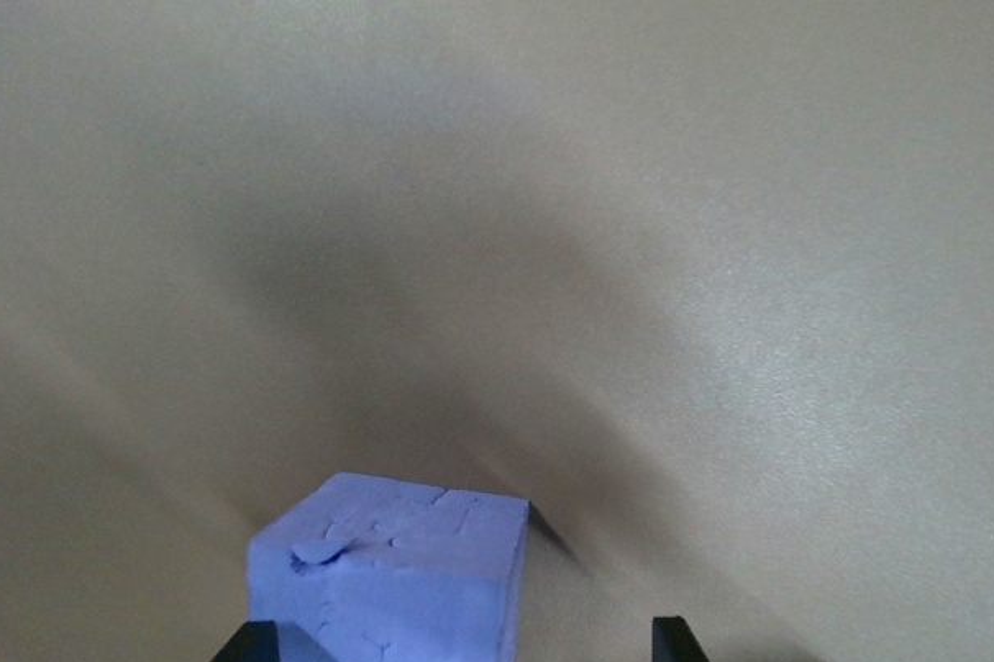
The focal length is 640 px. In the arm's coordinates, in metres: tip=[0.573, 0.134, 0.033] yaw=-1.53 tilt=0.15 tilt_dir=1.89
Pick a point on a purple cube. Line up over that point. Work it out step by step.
Purple cube: at (392, 633)
Spot straight below the gripper: (467, 626)
Error right in the image: about -0.011 m
Error up in the image: about 0.012 m
Image right, in the arm's axes = (cos(yaw), sin(yaw)) = (cos(-1.53), sin(-1.53)) = (0.041, -0.999)
Image up, in the arm's axes = (-sin(yaw), cos(yaw)) = (0.999, 0.041)
Move = error right * image right + error up * image up = -0.011 * (0.041, -0.999) + 0.012 * (0.999, 0.041) = (0.012, 0.011) m
Target = tip + move = (0.573, 0.134) + (0.012, 0.011) = (0.585, 0.145) m
Distance to move = sqrt(0.012^2 + 0.011^2) = 0.016 m
Lined up already (within 0.02 m)? 0.016 < 0.02, so yes
